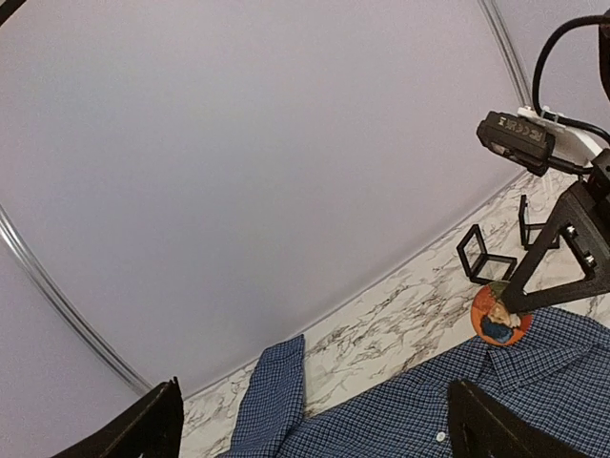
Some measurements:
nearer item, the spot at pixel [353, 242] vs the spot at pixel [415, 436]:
The spot at pixel [415, 436].
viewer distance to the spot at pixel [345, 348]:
56.4cm.
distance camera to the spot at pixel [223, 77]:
52.6cm.
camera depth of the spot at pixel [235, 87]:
53.6cm.
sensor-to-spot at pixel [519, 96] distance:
66.3cm.
